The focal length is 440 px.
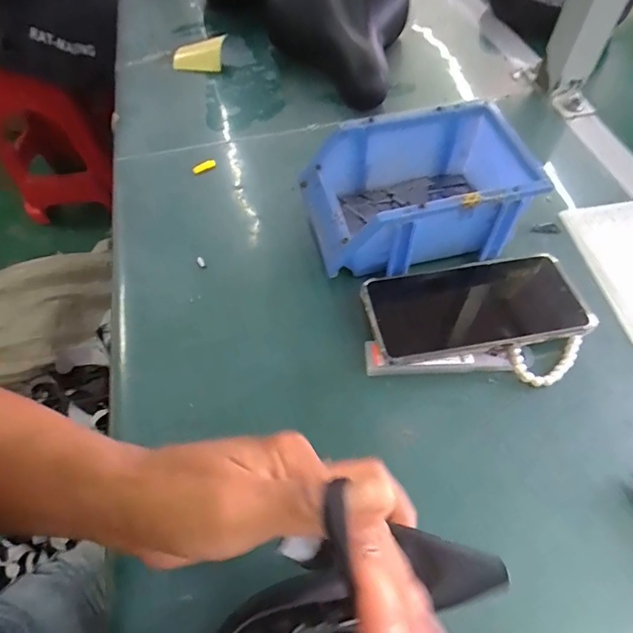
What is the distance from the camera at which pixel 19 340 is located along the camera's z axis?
80.7 cm

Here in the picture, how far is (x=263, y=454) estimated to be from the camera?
6.91 inches

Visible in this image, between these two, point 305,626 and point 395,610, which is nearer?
point 395,610

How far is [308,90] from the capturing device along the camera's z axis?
0.559m

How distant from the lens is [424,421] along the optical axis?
0.315m

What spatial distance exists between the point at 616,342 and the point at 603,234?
0.120 metres

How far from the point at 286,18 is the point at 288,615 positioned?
0.742 meters

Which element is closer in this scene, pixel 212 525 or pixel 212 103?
pixel 212 525

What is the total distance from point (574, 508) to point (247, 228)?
360 millimetres

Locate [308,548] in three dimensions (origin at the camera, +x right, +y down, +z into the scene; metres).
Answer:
(-0.003, 0.084, 0.158)

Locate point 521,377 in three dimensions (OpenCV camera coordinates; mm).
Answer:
(153, 45, 329)

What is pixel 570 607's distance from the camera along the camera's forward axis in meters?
0.256

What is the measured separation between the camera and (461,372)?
1.082 ft

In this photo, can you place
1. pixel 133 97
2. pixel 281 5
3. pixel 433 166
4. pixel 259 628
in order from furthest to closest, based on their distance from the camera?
pixel 281 5 → pixel 133 97 → pixel 433 166 → pixel 259 628

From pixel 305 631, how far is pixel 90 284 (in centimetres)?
85.3

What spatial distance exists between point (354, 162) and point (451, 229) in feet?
0.388

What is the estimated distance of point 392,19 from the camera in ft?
1.917

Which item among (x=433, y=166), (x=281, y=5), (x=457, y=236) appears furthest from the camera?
(x=281, y=5)

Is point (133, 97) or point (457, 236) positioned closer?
point (457, 236)

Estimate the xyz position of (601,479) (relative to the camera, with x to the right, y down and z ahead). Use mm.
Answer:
(188, 108, 291)

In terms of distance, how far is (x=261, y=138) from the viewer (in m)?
0.521

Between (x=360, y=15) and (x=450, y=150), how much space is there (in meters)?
0.284

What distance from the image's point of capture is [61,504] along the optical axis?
0.191 m
